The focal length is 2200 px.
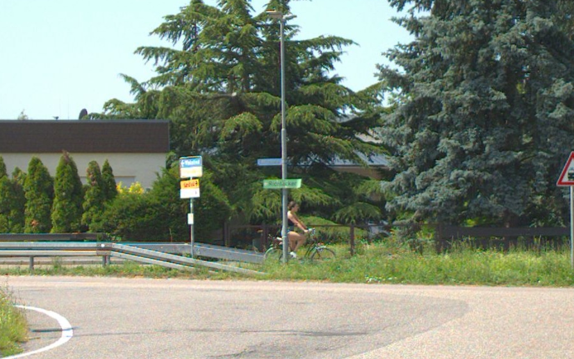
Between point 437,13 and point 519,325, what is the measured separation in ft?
143

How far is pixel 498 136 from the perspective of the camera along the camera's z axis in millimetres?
65231

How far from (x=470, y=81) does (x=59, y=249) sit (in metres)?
17.4

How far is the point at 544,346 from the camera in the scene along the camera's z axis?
21902mm

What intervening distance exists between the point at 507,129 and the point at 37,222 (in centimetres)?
1420

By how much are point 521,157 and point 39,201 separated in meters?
14.3

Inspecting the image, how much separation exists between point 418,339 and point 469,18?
42096 millimetres

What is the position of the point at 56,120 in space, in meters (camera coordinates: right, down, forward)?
(-7.67, -1.96, 72.86)

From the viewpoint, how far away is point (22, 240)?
53.0m

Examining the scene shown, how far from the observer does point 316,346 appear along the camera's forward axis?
22514 mm

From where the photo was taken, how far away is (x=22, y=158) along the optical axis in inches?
2584

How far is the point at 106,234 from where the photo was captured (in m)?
64.2

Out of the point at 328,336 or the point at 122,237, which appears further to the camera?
the point at 122,237

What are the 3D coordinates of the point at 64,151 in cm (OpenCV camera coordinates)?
(-741, -92, 7313)

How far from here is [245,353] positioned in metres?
21.6

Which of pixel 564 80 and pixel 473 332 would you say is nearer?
pixel 473 332

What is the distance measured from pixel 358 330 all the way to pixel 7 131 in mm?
48655

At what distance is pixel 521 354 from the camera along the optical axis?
21.0 m

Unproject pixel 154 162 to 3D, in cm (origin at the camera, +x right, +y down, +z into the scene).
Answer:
(-449, -57, 7431)

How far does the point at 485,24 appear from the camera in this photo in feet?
213
